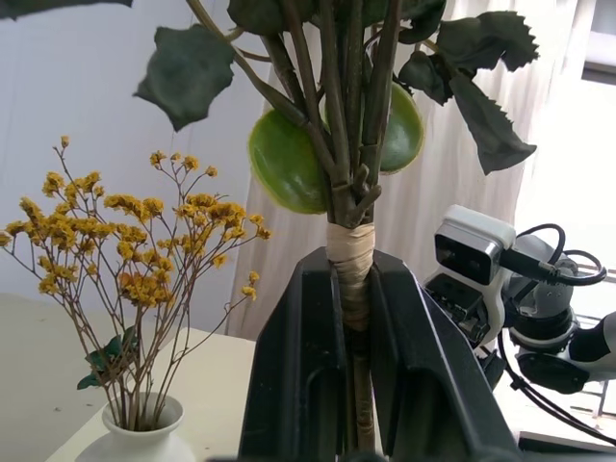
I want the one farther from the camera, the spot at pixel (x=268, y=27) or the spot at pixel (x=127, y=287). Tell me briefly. The more distant is the spot at pixel (x=127, y=287).
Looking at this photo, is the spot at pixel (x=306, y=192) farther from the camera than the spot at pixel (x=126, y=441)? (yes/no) no
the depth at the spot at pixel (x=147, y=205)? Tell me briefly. 233 millimetres.
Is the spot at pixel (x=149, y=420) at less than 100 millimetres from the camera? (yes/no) no
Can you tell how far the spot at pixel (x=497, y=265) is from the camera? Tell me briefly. Approximately 237 millimetres.
